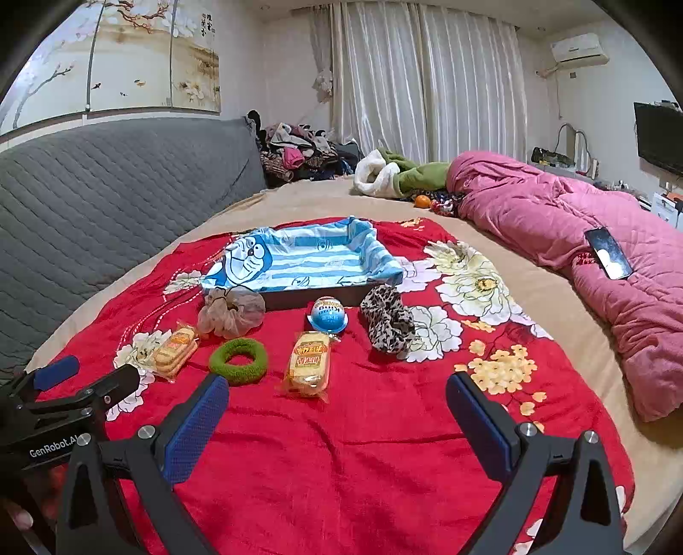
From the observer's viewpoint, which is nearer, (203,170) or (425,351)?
(425,351)

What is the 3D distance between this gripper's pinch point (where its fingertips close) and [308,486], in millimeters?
121

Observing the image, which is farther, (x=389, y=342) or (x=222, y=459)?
(x=389, y=342)

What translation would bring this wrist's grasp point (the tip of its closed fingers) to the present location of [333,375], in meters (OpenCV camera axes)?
(-0.008, 0.049, 0.154)

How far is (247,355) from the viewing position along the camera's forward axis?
1.053 ft

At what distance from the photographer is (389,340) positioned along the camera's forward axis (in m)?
0.292

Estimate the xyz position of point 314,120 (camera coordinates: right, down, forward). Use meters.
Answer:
(-0.265, -1.912, 2.346)

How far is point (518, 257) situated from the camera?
54.8cm

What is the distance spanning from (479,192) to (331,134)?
7.442 ft

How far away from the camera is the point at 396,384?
0.269 metres

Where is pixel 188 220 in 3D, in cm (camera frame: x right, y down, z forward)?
(-68.0, -35.0, 100.1)

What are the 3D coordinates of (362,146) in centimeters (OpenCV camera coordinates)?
(24.2, -158.2, 240.4)

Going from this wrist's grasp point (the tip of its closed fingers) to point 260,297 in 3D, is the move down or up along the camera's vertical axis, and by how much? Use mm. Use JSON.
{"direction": "up", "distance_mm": 38}

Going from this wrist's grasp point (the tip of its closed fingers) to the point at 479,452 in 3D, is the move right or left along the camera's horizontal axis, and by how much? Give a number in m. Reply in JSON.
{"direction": "right", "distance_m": 0.050}

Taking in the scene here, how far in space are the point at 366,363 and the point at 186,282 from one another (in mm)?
435

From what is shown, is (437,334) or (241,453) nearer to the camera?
(241,453)

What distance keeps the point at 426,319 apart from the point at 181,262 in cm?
60.4

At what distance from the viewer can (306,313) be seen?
388 mm

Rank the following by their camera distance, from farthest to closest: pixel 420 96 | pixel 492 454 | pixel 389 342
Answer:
pixel 420 96 > pixel 389 342 > pixel 492 454

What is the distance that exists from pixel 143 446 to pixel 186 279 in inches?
21.47

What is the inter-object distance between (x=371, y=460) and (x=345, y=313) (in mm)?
229

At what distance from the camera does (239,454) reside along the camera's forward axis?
19.1 centimetres

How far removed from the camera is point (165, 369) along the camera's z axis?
10.89 inches

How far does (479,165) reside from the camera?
0.745 m

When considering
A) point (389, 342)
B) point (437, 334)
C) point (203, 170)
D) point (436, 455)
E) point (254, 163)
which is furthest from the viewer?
point (254, 163)

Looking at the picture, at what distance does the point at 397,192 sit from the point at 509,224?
0.583 metres

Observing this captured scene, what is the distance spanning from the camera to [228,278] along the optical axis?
18.92 inches
